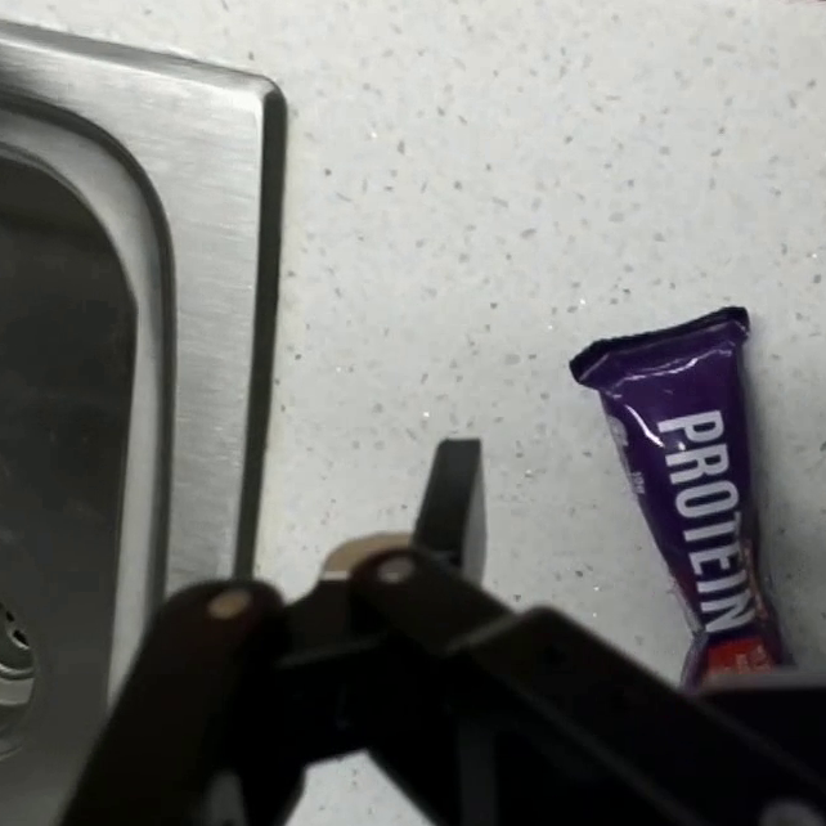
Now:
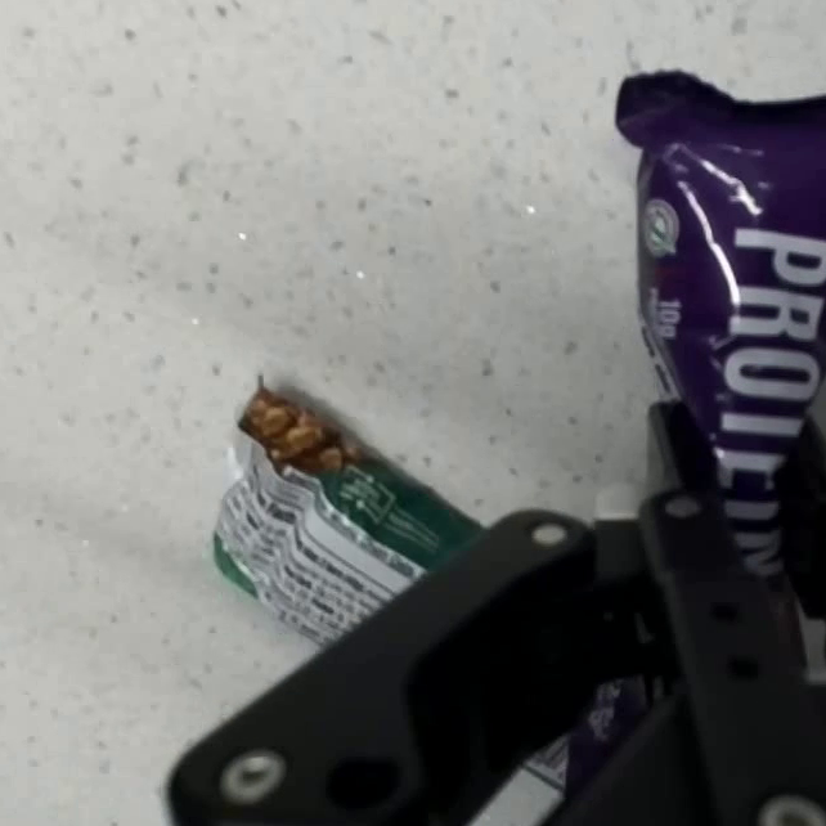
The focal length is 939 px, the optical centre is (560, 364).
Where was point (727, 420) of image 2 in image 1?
moved
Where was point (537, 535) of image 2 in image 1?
on the gripper
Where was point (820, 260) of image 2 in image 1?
moved
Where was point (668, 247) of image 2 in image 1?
moved
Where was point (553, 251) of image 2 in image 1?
out of view
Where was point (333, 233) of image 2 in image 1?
hidden
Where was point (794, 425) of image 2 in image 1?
on the gripper
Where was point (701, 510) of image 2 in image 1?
on the gripper
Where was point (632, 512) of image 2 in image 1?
on the gripper
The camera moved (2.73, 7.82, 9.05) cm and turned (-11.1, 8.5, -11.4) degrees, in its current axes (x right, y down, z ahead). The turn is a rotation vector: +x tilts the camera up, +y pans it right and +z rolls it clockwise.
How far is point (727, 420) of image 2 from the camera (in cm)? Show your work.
Same point in image 1: it moved, so can't triangulate
Depth by eye ≈ 14.6 cm
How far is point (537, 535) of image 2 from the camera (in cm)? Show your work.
Same point in image 1: it moves with the camera, so can't triangulate
Depth by eye ≈ 12.1 cm
